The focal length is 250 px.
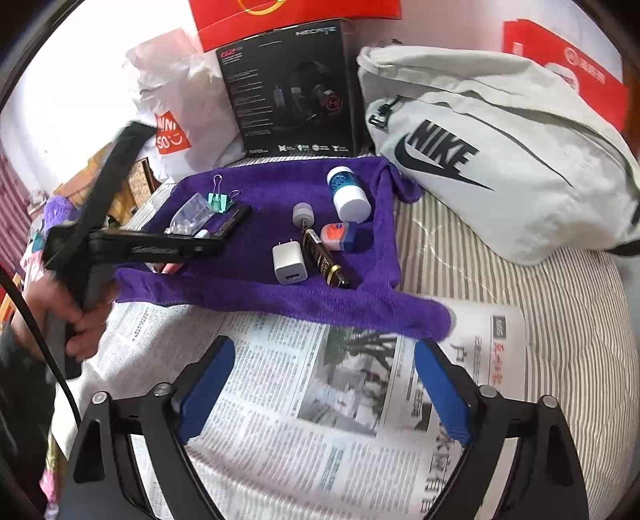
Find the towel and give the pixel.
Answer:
(280, 240)

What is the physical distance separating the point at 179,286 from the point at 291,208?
165 mm

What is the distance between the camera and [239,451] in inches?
5.61

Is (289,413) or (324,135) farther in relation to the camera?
(324,135)

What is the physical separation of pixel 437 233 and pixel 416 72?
7.78 inches

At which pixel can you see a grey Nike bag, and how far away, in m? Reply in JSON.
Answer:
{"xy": [499, 159], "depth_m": 0.164}

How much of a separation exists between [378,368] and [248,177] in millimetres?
310

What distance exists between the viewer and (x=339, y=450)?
14.0 cm

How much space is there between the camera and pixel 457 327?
7.00 inches

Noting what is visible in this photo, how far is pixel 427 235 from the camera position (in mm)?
252

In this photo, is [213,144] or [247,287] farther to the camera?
[213,144]

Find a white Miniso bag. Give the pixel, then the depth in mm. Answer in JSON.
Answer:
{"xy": [172, 120], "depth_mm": 285}

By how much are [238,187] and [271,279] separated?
0.633 feet

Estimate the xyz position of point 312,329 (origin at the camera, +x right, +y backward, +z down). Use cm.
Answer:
(-1.1, -20.3, 4.8)

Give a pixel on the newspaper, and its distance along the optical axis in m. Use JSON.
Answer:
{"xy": [320, 392], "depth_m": 0.171}

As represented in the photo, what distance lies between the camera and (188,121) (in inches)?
11.91

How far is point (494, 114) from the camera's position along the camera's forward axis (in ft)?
0.52

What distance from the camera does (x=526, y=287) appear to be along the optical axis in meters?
0.19

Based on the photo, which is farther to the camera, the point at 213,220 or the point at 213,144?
the point at 213,144

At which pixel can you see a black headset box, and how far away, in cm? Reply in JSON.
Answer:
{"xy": [295, 92], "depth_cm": 29.9}

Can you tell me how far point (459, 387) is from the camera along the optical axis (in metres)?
0.07

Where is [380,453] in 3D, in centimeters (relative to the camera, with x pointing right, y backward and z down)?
(3.8, -13.5, 12.6)
